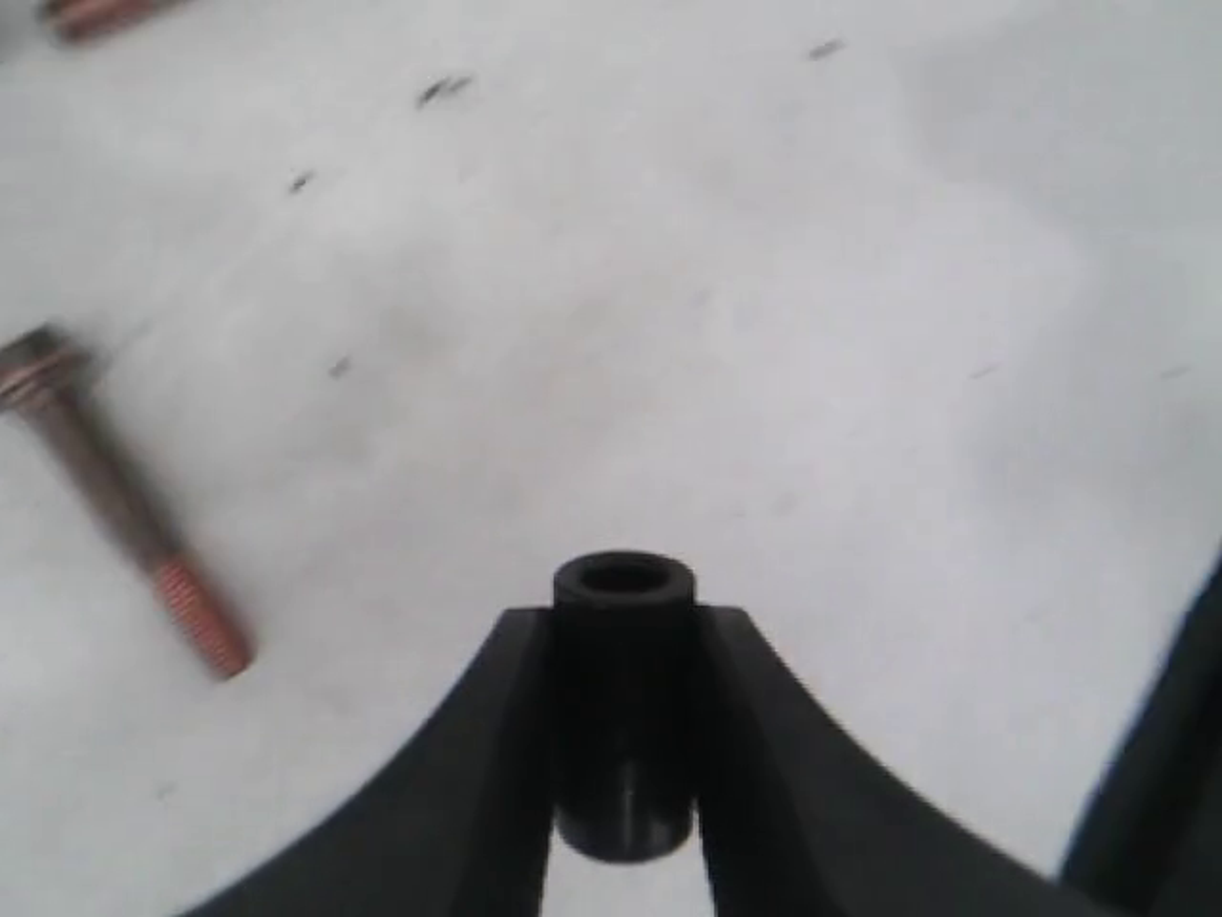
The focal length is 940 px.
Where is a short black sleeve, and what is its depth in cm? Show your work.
Location: (623, 736)
Opposite edges: (623, 551), (623, 862)
Apparent span = 862 - 551 = 311 px
Real span ≈ 3.4 cm
Distance from the camera = focal length × real span / apparent span = 940 × 3.4 / 311 = 10.3 cm
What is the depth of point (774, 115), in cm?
26.2
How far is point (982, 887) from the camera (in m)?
0.063
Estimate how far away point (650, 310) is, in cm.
24.6
